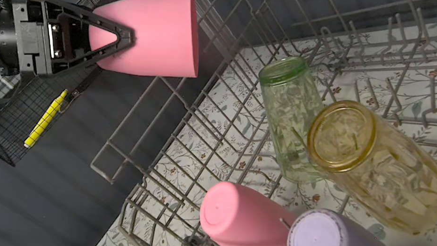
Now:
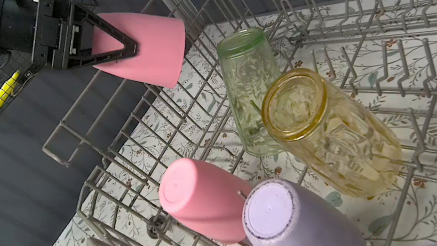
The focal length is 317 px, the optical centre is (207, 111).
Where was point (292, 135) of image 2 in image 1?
[338, 167]
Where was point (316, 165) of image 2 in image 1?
[361, 196]
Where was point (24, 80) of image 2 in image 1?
[71, 98]
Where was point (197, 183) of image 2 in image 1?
[239, 207]
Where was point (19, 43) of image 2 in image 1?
moved
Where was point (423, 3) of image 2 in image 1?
out of view
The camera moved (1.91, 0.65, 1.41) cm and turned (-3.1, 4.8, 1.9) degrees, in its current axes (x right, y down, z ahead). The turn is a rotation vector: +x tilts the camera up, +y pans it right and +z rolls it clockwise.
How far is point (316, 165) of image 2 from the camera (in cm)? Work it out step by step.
Same point in image 1: (361, 196)
Lens distortion: small, but non-square pixels can throw off triangulation
Depth ≈ 28.2 cm
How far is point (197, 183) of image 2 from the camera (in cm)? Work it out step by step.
Same point in image 1: (239, 207)
Lens distortion: small, but non-square pixels can throw off triangulation
Depth ≈ 33.3 cm
